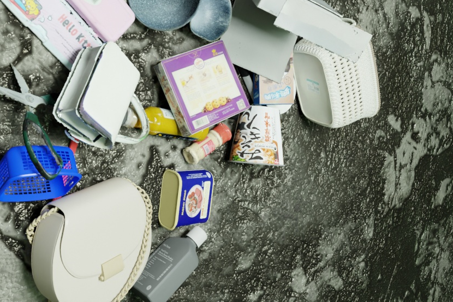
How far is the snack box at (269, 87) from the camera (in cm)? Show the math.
Edge pixels: (290, 56), (290, 106)
Real size across the view ≈ 11.1 cm
Size in pixels = 106 - 56 = 50 px
Focal length ≈ 500 px
Distance = focal length * real size / size in pixels = 500 * 11.1 / 50 = 111.0 cm
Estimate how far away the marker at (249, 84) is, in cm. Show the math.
Edge pixels: (240, 67), (257, 105)
Real size across the view ≈ 9.3 cm
Size in pixels = sqrt((257 - 240)^2 + (105 - 67)^2) = 42 px
Distance = focal length * real size / size in pixels = 500 * 9.3 / 42 = 110.7 cm
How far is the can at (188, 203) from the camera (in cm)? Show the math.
Edge pixels: (171, 169), (171, 230)
Real size across the view ≈ 12.2 cm
Size in pixels = 230 - 169 = 61 px
Distance = focal length * real size / size in pixels = 500 * 12.2 / 61 = 100.0 cm
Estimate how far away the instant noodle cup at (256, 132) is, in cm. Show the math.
Edge pixels: (257, 105), (257, 164)
Real size across the view ≈ 12.8 cm
Size in pixels = 164 - 105 = 59 px
Distance = focal length * real size / size in pixels = 500 * 12.8 / 59 = 108.5 cm
